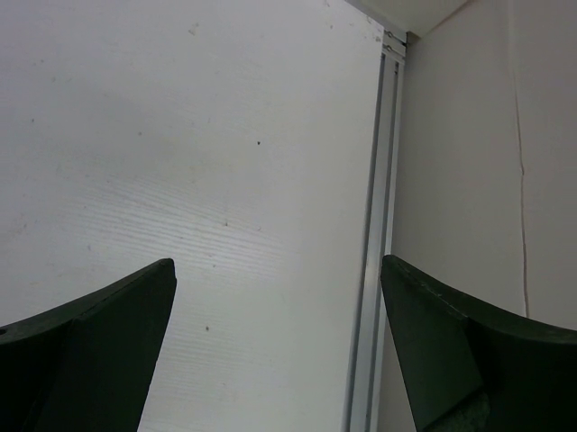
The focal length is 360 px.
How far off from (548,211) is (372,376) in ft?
0.888

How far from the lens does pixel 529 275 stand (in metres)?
0.353

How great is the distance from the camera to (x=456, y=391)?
81mm

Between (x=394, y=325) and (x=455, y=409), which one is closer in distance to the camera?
(x=455, y=409)

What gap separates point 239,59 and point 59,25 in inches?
7.13

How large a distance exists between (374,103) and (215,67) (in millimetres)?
237

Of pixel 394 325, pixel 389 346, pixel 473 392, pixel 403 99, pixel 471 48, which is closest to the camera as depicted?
pixel 473 392

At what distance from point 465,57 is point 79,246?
1.796ft

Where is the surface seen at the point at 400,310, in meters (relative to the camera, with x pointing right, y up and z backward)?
(0.038, -0.032, -0.122)

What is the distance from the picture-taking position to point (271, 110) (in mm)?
430

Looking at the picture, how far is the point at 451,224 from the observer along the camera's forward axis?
0.450 metres

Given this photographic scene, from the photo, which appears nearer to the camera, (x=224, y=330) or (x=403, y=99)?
(x=224, y=330)

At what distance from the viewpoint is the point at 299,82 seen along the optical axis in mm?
459

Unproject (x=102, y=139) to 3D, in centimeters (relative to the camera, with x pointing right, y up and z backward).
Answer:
(-17.7, 7.5, -33.2)

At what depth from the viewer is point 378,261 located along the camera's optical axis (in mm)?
466

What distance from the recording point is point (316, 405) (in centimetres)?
38.1

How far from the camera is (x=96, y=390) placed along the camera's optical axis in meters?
0.089

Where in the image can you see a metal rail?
[374, 271]
